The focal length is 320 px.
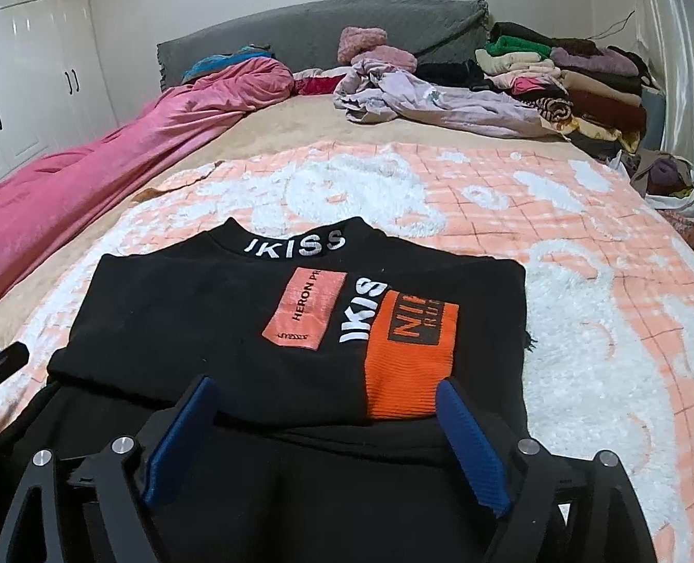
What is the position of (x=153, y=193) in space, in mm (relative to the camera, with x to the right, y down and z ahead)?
(-362, -173, 503)

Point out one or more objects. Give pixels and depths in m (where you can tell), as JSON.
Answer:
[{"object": "orange-and-white blanket", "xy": [587, 288], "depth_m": 0.228}, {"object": "small black sweater", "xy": [204, 319], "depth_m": 0.212}, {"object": "bag", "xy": [675, 185]}, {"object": "pink duvet", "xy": [44, 200]}, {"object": "grey headboard", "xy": [328, 25], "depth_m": 1.433}, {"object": "lilac garment", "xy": [432, 97], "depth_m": 0.783}]

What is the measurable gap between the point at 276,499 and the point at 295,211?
0.310m

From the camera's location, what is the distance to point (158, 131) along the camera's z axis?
0.667m

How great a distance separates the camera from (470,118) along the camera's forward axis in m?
0.651

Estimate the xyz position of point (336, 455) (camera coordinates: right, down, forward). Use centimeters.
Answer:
(-0.4, 9.1, 14.8)

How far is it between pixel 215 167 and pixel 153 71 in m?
2.193

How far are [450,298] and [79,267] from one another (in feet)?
1.565

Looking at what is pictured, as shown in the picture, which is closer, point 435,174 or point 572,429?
point 572,429

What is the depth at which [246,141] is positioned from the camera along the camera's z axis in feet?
2.443

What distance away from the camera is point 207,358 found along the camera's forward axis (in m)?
0.184

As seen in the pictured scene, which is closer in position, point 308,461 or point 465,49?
point 308,461

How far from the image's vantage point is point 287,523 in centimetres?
11.8

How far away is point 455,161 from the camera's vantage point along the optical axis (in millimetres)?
483

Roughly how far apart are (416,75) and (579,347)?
1.688m

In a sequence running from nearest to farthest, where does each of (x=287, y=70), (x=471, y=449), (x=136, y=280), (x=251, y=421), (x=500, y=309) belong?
1. (x=471, y=449)
2. (x=251, y=421)
3. (x=500, y=309)
4. (x=136, y=280)
5. (x=287, y=70)

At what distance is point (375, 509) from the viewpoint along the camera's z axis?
4.79 inches

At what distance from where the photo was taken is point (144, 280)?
0.802 feet
